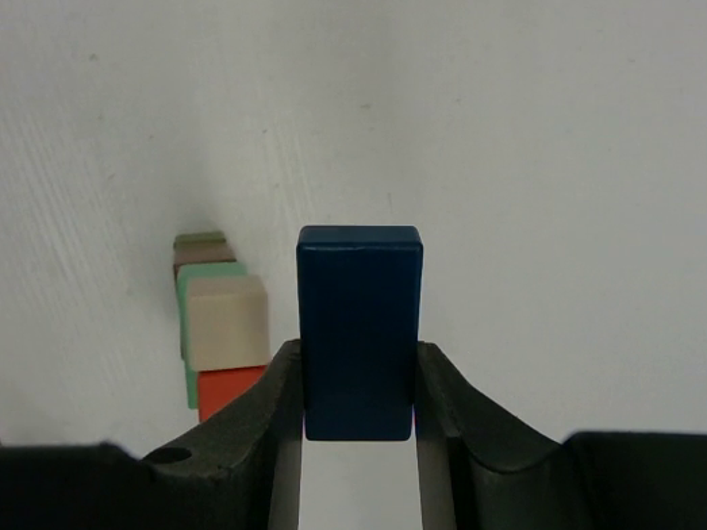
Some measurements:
Compute the depth of the blue block at pixel [360, 281] in camera coordinates. In centimeters, please.
12.7 cm.
Please report the distance between the lens and point [692, 34]. In centimeters, please.
39.1 cm.
What is the depth value of point [599, 285] in centimeters?
42.5 cm.
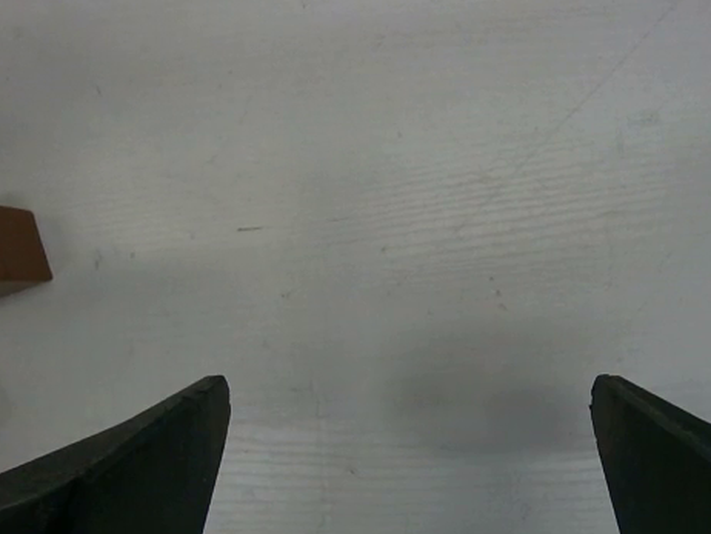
Compute the depth of point [425, 28] in camera coordinates. In centimeters, please.
21.9 cm.
Please report the distance between the lens and point [527, 414]. In centimeters, please.
20.7 cm.
What is the depth value of point [631, 260] in centimeters?
20.1 cm.
